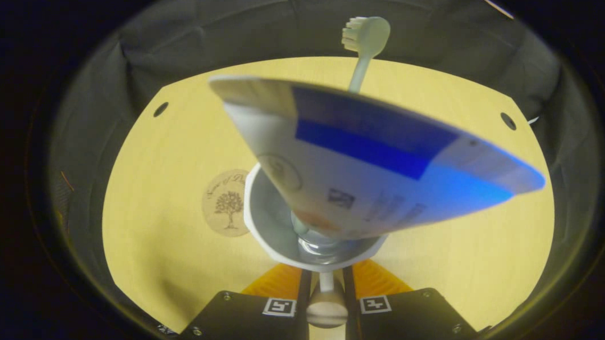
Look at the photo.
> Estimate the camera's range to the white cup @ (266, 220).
Roughly 0.098 m
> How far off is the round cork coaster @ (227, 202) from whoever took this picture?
Roughly 0.204 m
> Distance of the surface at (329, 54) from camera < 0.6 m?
Yes
